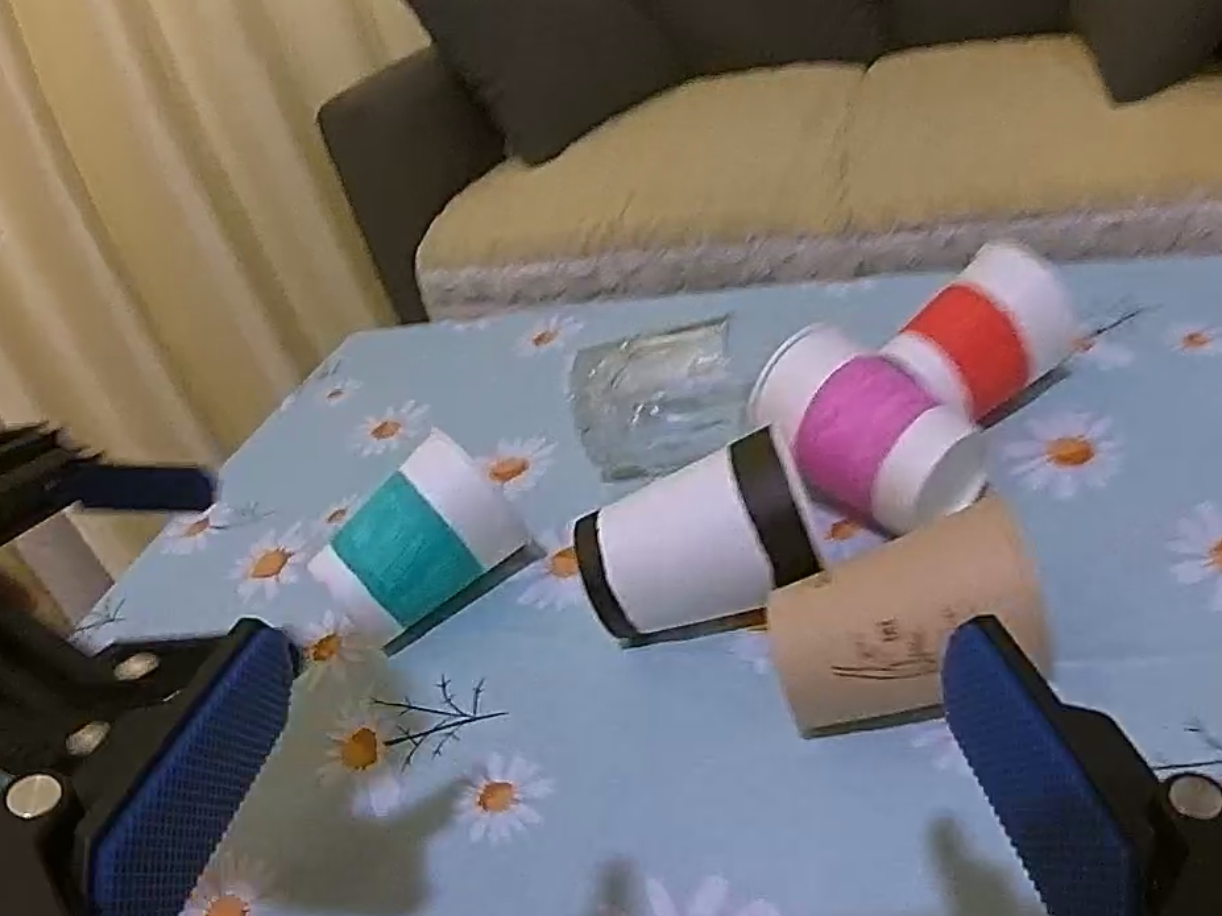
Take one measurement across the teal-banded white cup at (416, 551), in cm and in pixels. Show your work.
True size ≈ 8.8 cm
Endpoints: (347, 612), (491, 487)
Apparent size = sqrt((491 - 347)^2 + (612 - 487)^2) = 191 px
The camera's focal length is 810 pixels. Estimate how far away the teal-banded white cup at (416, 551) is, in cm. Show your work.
Depth = focal length * true size / apparent size = 810 * 8.8 / 191 = 37.3 cm
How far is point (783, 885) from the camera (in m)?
0.222
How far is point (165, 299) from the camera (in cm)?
98.8
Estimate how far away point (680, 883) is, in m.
0.233
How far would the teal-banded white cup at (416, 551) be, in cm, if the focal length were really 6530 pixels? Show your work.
Depth = focal length * true size / apparent size = 6530 * 8.8 / 191 = 300.9 cm
